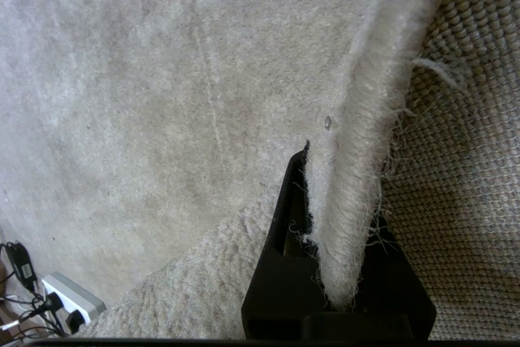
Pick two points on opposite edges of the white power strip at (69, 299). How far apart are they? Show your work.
Physical size ≈ 5.7 cm
Edge pixels: (64, 308), (79, 286)
Apparent size = sqrt((79 - 64)^2 + (308 - 286)^2) = 27 px
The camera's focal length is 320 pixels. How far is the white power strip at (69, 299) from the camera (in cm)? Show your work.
Depth = focal length * physical size / apparent size = 320 * 5.7 / 27 = 67.6 cm
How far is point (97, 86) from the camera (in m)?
0.39
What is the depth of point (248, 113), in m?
0.27
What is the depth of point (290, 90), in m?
0.24
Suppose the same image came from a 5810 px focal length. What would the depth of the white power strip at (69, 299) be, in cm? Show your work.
Depth = focal length * physical size / apparent size = 5810 * 5.7 / 27 = 1226.6 cm
